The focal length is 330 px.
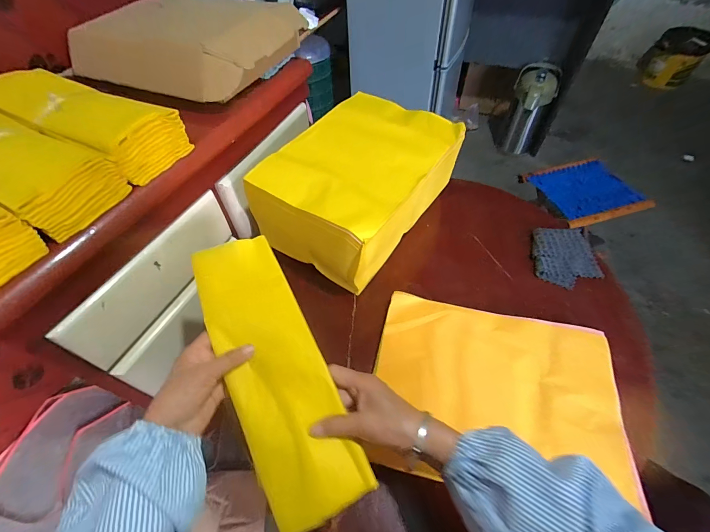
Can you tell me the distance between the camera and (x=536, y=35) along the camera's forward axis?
5.056ft

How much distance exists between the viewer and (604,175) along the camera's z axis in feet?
3.784

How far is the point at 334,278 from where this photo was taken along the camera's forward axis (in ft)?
2.109

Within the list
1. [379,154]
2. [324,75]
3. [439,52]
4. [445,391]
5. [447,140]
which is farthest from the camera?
[324,75]

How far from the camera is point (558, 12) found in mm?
1408

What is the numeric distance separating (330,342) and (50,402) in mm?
1013

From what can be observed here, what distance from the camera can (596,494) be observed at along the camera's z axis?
0.282m

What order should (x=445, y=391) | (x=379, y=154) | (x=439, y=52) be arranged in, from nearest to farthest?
(x=445, y=391) → (x=379, y=154) → (x=439, y=52)

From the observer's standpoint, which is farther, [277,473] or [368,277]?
[368,277]

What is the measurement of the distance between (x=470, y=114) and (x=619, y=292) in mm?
1494

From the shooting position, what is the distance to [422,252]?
2.321 feet

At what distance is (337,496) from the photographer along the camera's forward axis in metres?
0.337

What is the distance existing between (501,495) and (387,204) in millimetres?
388

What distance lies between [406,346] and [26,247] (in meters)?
0.527

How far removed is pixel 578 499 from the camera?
0.276 m

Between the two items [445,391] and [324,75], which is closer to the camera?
[445,391]

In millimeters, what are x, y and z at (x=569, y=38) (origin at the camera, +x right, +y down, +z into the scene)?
(901, -956, 1384)

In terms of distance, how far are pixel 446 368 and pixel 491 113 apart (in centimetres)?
198.1

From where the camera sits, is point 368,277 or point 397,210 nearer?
point 397,210

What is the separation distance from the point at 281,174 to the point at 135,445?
0.433m

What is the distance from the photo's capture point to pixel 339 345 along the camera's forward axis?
57.1cm

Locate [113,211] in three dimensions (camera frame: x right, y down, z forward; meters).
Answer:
(-0.347, -0.078, 0.473)

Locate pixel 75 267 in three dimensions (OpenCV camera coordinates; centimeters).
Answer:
(-38.4, 0.2, 45.3)
